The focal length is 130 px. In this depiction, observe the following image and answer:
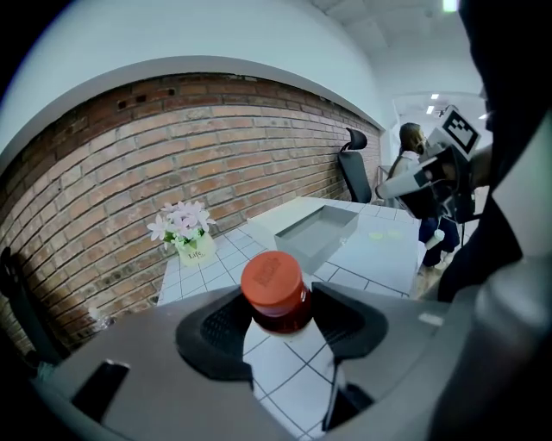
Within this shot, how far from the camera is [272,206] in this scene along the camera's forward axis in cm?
68.2

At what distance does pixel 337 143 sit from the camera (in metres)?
0.96

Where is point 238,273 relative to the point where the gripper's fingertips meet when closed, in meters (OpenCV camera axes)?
(-0.107, 0.082, 0.199)

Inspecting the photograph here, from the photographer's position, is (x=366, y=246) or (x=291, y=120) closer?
(x=366, y=246)

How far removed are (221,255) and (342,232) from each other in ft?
1.21

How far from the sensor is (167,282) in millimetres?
301

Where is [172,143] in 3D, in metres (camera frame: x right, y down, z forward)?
(-0.376, -0.278, 0.352)

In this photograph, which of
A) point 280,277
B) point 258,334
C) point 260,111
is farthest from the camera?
point 260,111

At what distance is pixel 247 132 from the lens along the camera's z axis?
51.2 centimetres

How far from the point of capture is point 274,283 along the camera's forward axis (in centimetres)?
6.7

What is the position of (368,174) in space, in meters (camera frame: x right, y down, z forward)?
(1.295, -0.654, 1.570)

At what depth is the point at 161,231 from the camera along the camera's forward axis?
26.2 centimetres

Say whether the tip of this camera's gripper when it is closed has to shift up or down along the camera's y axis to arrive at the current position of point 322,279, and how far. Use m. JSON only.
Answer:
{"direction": "down", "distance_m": 0.069}

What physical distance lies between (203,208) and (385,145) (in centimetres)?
297.6

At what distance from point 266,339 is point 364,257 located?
0.27 metres

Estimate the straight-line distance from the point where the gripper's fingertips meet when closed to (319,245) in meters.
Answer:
0.27

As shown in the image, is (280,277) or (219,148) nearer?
(280,277)

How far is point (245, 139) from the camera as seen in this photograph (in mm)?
516

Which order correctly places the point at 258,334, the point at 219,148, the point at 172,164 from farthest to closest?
the point at 219,148 > the point at 172,164 > the point at 258,334

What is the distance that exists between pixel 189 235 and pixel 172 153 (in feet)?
1.06

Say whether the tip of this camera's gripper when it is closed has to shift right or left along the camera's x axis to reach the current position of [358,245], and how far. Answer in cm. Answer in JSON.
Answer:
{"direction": "right", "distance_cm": 20.7}

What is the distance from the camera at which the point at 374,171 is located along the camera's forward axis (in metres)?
1.77

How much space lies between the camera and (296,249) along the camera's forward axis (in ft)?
0.86

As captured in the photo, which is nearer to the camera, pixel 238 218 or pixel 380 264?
pixel 380 264

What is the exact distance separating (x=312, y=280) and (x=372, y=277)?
12.3 centimetres

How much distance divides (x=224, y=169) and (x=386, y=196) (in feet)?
1.76

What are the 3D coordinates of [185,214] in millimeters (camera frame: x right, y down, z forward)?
(-248, -17, 307)
